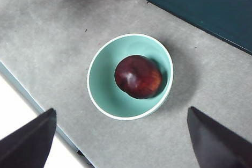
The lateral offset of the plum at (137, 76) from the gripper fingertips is 0.02 m right.
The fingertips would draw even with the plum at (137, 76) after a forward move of 0.18 m.
